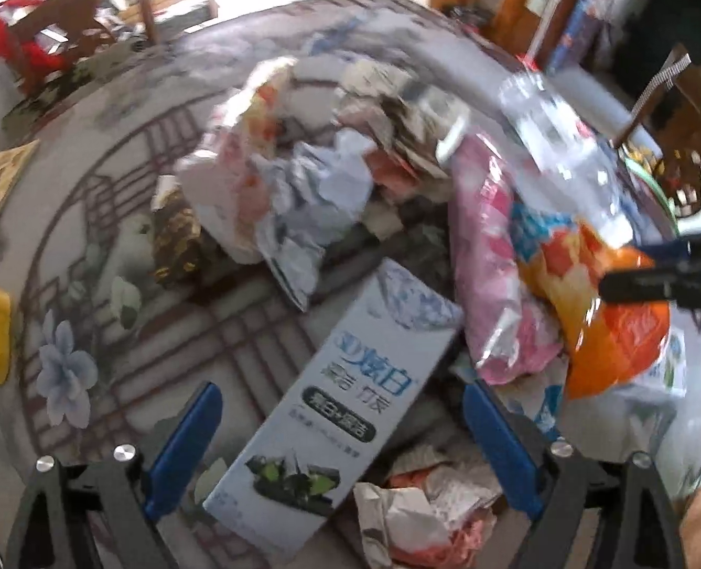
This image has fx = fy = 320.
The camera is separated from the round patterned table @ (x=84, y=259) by 0.189 m.
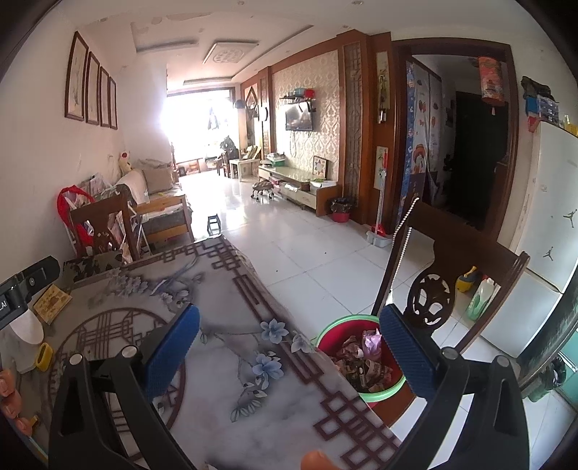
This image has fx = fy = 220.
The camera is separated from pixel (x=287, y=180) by 3.352 m.
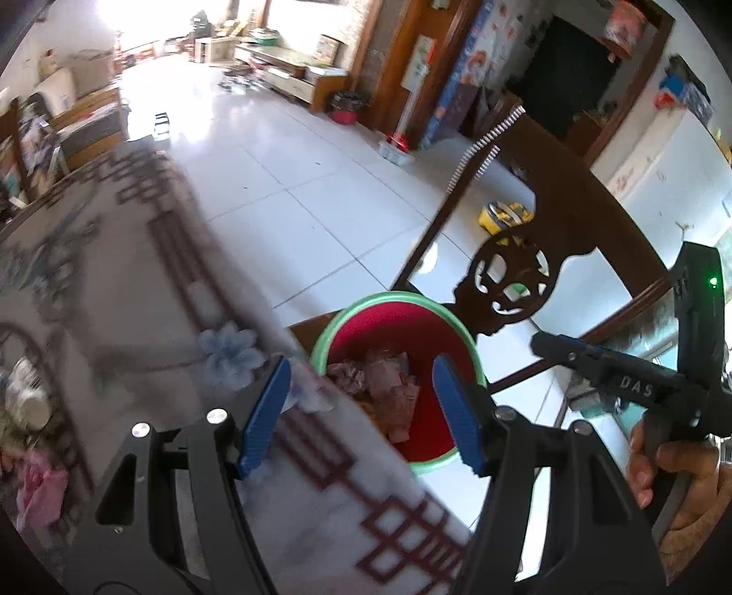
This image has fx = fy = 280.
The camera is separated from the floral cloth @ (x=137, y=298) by 0.223 m.
